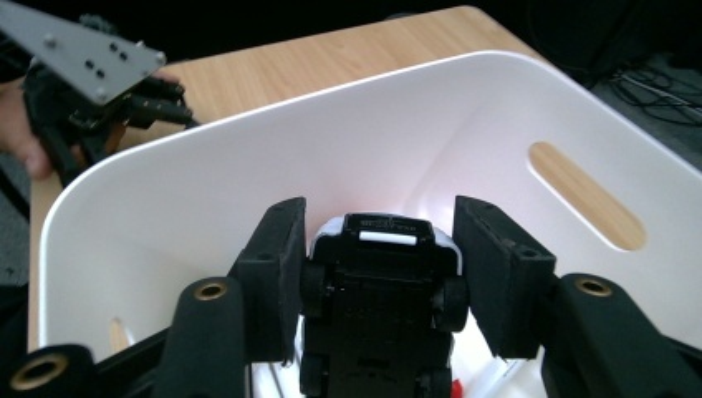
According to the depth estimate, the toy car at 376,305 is 3.6 inches from the camera.
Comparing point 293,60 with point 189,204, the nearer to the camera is point 189,204.
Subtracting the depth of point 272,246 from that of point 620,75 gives 60.5 inches.
